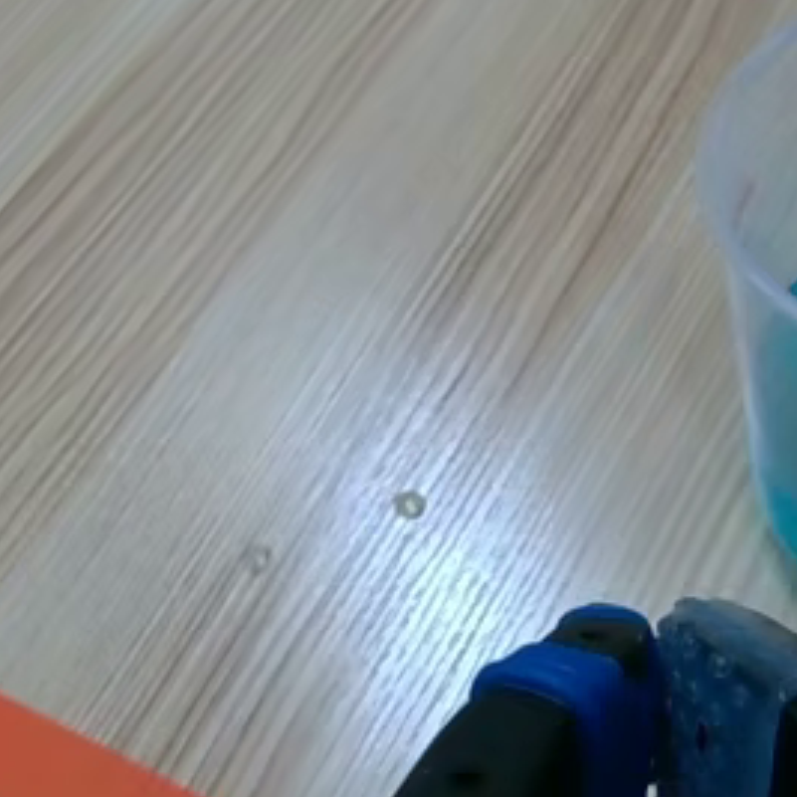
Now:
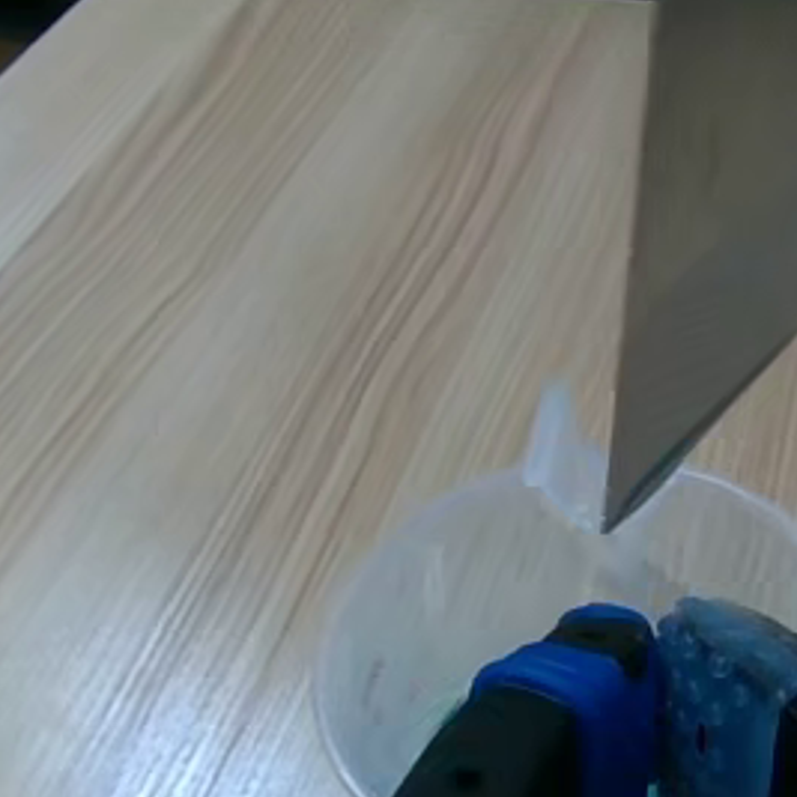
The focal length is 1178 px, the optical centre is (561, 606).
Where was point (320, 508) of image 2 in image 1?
[650, 97]
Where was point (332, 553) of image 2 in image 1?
[661, 143]
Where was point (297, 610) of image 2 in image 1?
[621, 197]
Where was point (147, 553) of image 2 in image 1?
[467, 133]
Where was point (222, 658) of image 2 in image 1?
[541, 239]
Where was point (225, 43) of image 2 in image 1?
out of view
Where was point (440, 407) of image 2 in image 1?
out of view
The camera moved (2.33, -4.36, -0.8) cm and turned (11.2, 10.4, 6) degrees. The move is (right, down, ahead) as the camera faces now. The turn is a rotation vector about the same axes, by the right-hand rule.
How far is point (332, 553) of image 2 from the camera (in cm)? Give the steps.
Same point in image 1: (661, 143)
Lens distortion: small
Without the rotation = (661, 143) rotated by (-11.2, -10.4, -6) degrees = (412, 395)
Parallax in y = 395 - 553 = -158 px
Pixels from centre = 395 - 606 = -211 px
Depth = (focal length × move down - pixels from centre × move ahead) / parallax = (1178 × (-4.36) - (-211) × (-0.8)) / (-158) = (-5136.08 - 168.8) / (-158) = -5304.88 / (-158) = 33.6 cm
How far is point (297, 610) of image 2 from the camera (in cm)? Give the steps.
Same point in image 1: (621, 197)
Lens distortion: small
Without the rotation = (621, 197) rotated by (-11.2, -10.4, -6) degrees = (378, 446)
Parallax in y = 446 - 610 = -164 px
Pixels from centre = 446 - 606 = -160 px
Depth = (focal length × move down - pixels from centre × move ahead) / parallax = (1178 × (-4.36) - (-160) × (-0.8)) / (-164) = (-5136.08 - 128) / (-164) = -5264.08 / (-164) = 32.1 cm
